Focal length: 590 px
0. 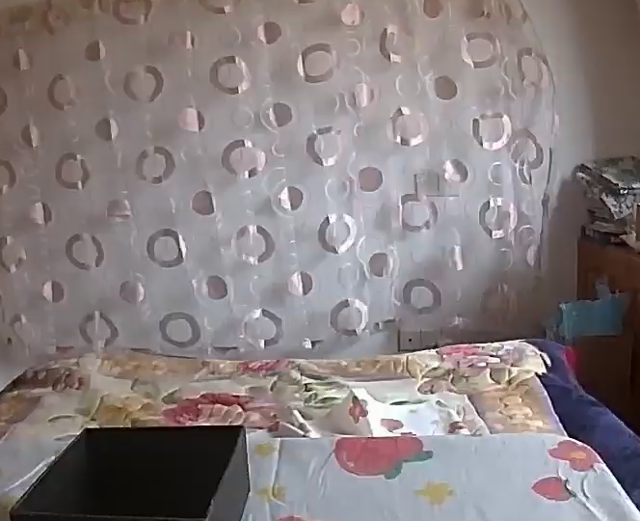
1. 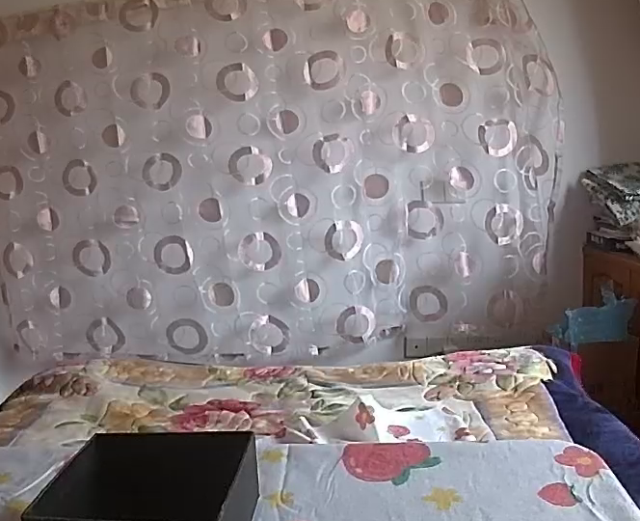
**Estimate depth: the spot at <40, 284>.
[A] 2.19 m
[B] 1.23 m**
A

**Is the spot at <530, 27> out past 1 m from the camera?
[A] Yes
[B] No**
A

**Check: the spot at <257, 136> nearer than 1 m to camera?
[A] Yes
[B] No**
B

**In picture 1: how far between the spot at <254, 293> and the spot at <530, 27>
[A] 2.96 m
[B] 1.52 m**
B

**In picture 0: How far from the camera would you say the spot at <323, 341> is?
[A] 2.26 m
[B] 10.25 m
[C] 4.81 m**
A

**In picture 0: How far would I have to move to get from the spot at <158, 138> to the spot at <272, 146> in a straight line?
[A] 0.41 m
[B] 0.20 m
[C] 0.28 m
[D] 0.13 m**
A

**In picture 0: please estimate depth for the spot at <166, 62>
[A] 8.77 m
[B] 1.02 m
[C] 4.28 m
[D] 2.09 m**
D

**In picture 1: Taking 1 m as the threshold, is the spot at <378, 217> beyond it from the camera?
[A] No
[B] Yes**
B

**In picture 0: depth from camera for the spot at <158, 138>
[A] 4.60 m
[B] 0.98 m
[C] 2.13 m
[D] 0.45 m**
C

